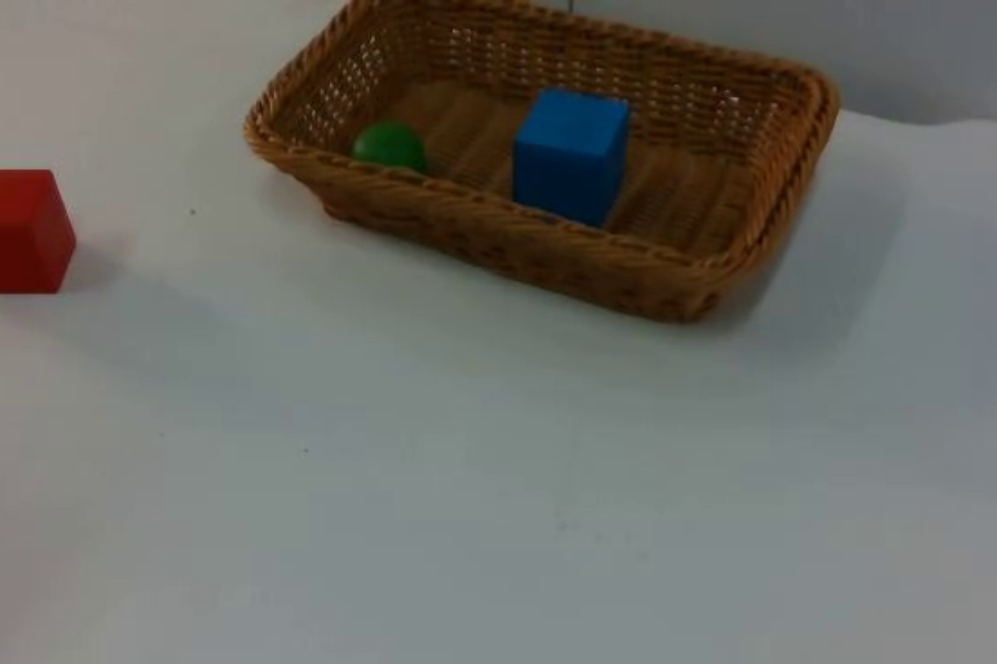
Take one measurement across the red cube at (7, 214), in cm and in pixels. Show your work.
Physical size ≈ 6.5 cm
Edge pixels: (7, 170), (7, 293)
Size in the image = 293 − 170 = 123 px
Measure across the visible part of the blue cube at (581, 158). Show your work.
Physical size ≈ 6.0 cm
Edge pixels: (515, 147), (623, 166)
Size in the image = √((623 − 515)² + (166 − 147)²) = 110 px
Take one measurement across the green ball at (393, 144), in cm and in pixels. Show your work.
Physical size ≈ 3.6 cm
Edge pixels: (358, 137), (423, 150)
Size in the image = √((423 − 358)² + (150 − 137)²) = 66 px
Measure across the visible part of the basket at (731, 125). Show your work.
Physical size ≈ 29.5 cm
Edge pixels: (269, 86), (796, 207)
Size in the image = √((796 − 269)² + (207 − 86)²) = 541 px
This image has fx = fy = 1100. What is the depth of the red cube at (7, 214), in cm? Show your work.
Depth = focal length × physical size ÷ size in the image = 1100 × 6.5 ÷ 123 = 58.1 cm
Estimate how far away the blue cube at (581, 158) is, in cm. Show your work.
Depth = focal length × physical size ÷ size in the image = 1100 × 6.0 ÷ 110 = 60.0 cm
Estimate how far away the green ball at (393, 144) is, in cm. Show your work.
Depth = focal length × physical size ÷ size in the image = 1100 × 3.6 ÷ 66 = 60.0 cm
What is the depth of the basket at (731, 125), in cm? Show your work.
Depth = focal length × physical size ÷ size in the image = 1100 × 29.5 ÷ 541 = 60.0 cm
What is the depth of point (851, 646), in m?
0.448
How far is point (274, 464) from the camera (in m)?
0.518
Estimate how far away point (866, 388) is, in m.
0.542
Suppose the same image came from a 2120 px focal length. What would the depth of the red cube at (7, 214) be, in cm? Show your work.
Depth = focal length × physical size ÷ size in the image = 2120 × 6.5 ÷ 123 = 112.0 cm
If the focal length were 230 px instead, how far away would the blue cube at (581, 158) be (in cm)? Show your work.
Depth = focal length × physical size ÷ size in the image = 230 × 6.0 ÷ 110 = 12.5 cm
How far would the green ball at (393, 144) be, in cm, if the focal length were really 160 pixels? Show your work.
Depth = focal length × physical size ÷ size in the image = 160 × 3.6 ÷ 66 = 8.7 cm
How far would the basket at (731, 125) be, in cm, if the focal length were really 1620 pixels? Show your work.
Depth = focal length × physical size ÷ size in the image = 1620 × 29.5 ÷ 541 = 88.3 cm
